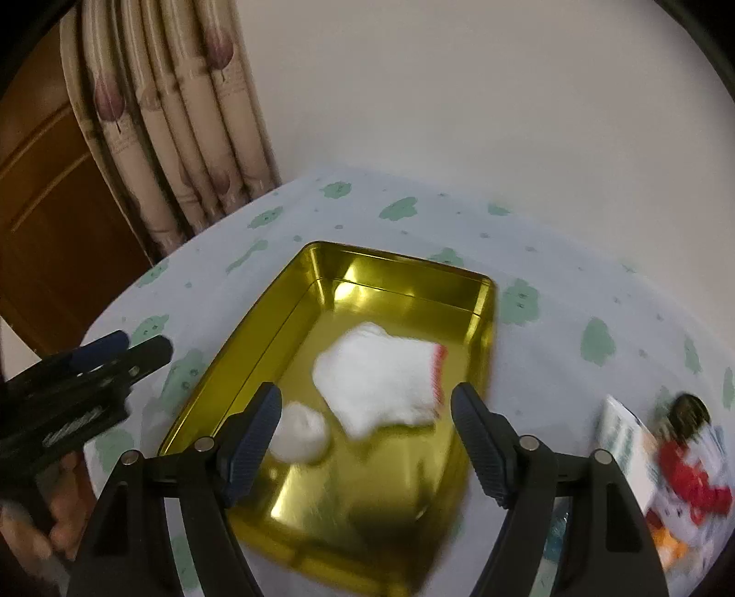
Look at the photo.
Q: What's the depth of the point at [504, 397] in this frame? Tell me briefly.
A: I'd estimate 7.5 inches.
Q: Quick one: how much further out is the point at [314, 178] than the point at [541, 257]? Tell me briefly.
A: About 7.4 inches.
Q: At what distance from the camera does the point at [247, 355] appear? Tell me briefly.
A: That's 8.3 inches.
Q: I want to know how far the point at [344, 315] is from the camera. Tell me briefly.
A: Looks like 10.0 inches.
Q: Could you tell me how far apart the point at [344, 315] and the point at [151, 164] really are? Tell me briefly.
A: approx 24.8 inches
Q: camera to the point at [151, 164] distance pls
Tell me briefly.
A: Its depth is about 18.0 inches.
